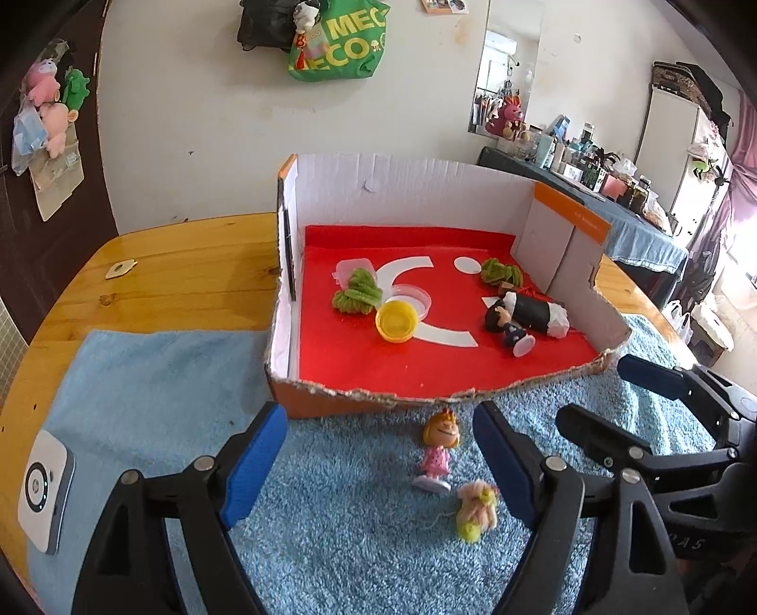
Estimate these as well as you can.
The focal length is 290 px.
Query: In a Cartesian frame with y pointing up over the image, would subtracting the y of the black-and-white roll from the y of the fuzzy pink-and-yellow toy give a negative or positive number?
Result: negative
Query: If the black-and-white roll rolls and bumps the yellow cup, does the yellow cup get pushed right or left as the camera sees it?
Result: left
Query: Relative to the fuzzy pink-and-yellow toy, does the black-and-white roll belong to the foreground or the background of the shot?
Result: the background
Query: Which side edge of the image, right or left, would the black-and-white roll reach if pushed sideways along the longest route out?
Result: left
